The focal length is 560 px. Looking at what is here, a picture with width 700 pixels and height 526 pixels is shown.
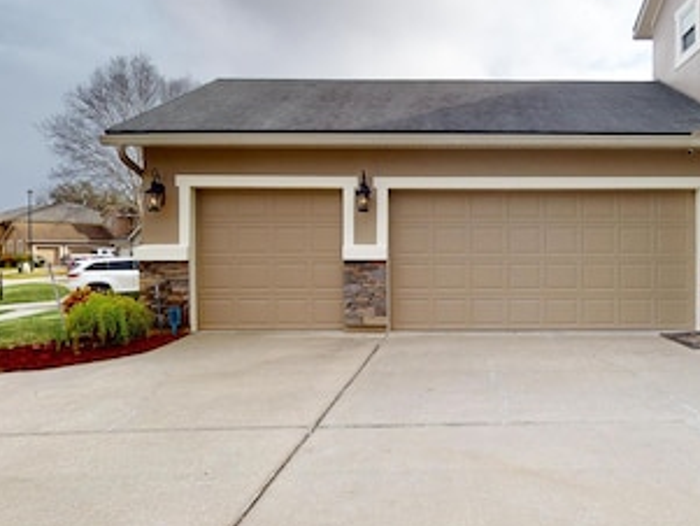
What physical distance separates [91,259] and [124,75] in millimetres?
12407

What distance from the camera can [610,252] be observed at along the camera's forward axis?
8.37 metres

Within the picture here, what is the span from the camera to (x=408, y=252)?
917 centimetres

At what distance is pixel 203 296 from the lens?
980 cm

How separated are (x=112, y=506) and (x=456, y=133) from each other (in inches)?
260

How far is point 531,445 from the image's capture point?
149 inches

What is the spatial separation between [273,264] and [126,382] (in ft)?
11.5

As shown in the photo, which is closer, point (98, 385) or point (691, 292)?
point (98, 385)

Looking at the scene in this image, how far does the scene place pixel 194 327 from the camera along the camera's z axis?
384 inches

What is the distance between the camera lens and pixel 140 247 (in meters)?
9.78

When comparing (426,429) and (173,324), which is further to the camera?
(173,324)

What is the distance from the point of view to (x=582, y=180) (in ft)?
27.3

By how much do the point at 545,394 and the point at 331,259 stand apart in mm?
4996

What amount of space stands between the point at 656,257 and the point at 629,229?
0.64m

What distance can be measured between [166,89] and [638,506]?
29.3 meters

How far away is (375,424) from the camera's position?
4524mm

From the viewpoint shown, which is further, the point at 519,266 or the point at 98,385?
the point at 519,266

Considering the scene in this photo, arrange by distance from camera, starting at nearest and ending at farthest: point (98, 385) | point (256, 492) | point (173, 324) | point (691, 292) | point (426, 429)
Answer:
1. point (256, 492)
2. point (426, 429)
3. point (98, 385)
4. point (691, 292)
5. point (173, 324)

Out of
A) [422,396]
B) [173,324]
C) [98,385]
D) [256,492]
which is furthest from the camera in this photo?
[173,324]

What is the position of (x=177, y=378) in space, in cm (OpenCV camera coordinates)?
(-177, 125, 661)

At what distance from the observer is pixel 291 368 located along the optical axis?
22.3ft

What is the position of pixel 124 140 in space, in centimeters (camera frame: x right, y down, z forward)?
(-327, -187, 937)

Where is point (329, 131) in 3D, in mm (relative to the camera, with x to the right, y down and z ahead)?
(-228, -2035, 8835)
